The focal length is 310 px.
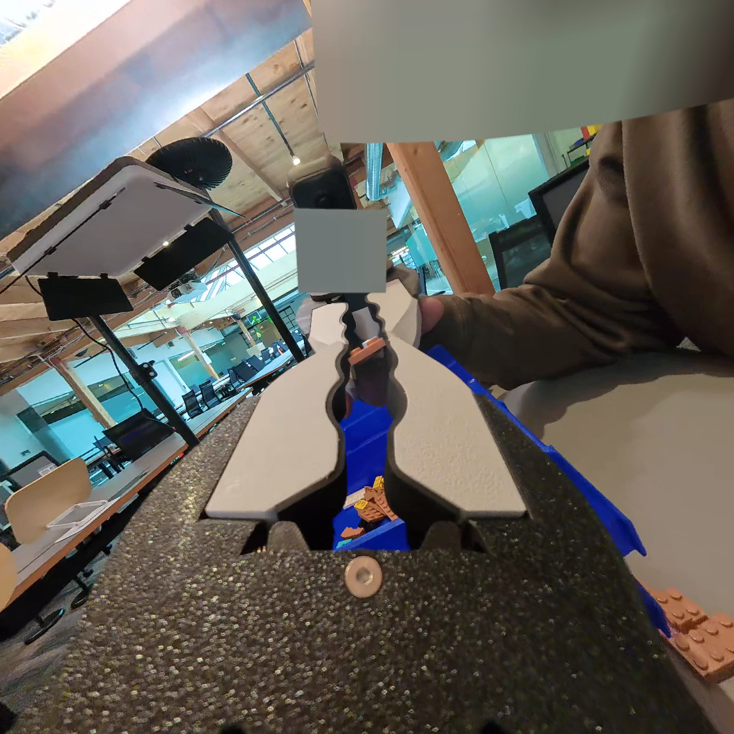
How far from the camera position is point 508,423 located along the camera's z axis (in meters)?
0.084

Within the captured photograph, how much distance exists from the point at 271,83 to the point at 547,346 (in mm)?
4426

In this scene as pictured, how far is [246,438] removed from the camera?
0.080 meters

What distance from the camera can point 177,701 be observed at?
38 mm

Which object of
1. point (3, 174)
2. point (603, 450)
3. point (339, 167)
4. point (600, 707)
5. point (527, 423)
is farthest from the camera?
point (3, 174)

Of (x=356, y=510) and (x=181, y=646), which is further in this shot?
(x=356, y=510)

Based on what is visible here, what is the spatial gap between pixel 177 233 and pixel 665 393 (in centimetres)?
84.5

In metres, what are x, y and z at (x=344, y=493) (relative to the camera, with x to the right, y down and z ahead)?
(-0.006, 0.032, 0.077)

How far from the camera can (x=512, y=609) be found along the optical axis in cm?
4.6

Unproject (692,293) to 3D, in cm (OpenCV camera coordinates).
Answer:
(30.3, -6.9, 28.7)

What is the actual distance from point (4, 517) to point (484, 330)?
3.657 metres

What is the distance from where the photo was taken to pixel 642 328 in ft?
1.172

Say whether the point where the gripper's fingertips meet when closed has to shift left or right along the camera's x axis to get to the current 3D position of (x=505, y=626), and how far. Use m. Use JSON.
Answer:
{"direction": "right", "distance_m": 0.021}

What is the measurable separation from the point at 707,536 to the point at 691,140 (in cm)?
29.9

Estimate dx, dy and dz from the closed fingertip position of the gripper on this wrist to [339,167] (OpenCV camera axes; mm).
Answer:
(-18, -130, 71)

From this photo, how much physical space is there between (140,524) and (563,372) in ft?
1.470

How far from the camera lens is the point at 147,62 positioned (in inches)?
63.88

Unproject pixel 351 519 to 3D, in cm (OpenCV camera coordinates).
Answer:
(-1.5, 15.2, 30.7)

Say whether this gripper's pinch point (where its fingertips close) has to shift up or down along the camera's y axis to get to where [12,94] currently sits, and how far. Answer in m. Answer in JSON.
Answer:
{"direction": "up", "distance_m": 1.469}

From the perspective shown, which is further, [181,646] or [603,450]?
[603,450]

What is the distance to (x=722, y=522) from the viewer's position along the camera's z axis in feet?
0.646

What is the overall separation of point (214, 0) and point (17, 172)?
4.790 feet

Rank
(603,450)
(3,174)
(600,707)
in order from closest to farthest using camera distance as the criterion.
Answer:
(600,707), (603,450), (3,174)

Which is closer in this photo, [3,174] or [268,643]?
[268,643]

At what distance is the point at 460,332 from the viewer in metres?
0.358

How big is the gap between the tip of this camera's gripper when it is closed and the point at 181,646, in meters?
0.115

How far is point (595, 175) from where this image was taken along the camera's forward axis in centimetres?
35.0
